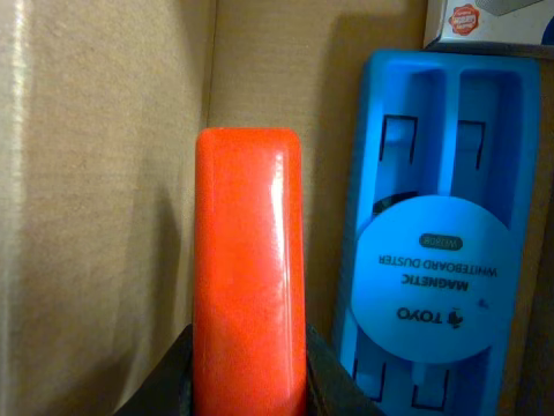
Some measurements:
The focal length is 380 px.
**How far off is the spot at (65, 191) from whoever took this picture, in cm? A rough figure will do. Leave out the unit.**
6

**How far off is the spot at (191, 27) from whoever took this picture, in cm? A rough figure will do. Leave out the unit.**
11

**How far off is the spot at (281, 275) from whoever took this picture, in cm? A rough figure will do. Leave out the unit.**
7

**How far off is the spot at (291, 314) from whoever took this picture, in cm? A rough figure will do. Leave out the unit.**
7

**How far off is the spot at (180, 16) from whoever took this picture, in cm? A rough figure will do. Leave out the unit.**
10

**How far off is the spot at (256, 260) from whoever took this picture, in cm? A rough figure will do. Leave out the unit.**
7

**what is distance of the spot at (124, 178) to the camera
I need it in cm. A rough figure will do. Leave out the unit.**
8

